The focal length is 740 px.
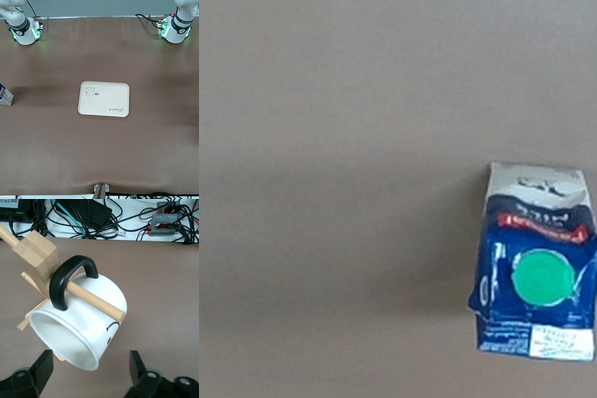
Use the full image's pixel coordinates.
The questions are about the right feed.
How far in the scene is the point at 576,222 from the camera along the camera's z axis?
0.463 metres

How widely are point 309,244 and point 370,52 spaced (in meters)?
0.168

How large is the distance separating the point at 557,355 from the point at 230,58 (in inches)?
14.21

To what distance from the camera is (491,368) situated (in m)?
0.640

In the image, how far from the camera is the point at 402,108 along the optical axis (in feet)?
1.986

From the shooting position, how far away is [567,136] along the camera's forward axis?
0.592 meters

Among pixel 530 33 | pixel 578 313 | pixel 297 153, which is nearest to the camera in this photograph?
pixel 578 313

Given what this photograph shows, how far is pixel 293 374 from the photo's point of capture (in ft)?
2.180

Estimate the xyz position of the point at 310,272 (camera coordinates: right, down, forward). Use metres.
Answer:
(-0.072, 0.063, 0.644)

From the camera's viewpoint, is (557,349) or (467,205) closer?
(557,349)

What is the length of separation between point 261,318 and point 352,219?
12.2 cm

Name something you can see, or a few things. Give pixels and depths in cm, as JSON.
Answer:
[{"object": "milk", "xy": [538, 282], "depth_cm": 41.2}]

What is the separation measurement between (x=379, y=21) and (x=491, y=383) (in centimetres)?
32.0

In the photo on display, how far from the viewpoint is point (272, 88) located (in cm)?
61.6

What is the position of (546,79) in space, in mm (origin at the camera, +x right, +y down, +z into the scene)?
(119, -95, 585)

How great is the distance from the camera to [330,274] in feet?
2.105

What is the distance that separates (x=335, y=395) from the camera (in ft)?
2.178

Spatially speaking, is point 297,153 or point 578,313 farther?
point 297,153
